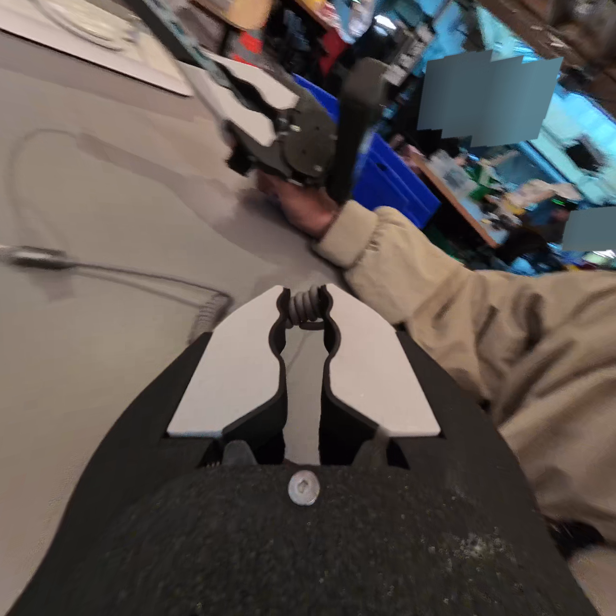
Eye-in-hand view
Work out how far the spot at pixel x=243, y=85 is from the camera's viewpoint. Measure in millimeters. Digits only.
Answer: 241
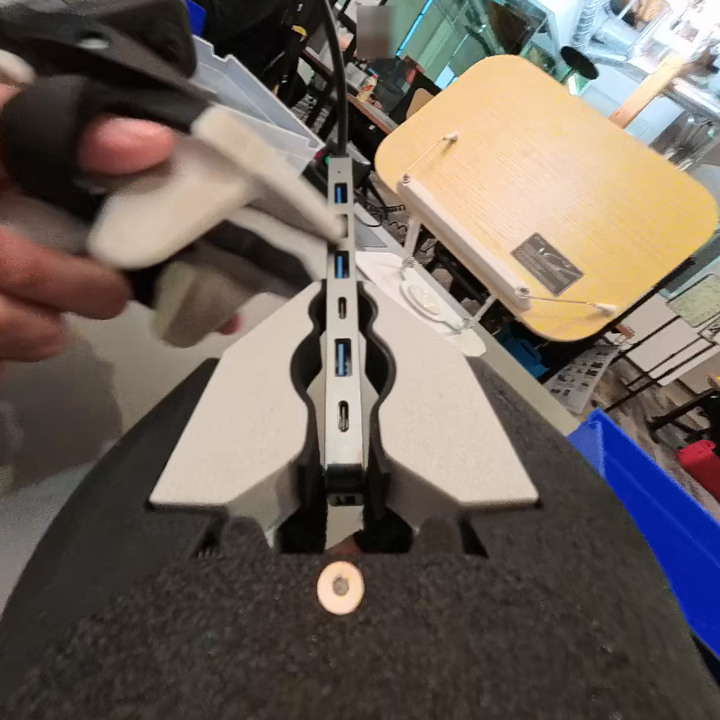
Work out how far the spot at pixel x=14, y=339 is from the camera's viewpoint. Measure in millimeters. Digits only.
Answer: 118
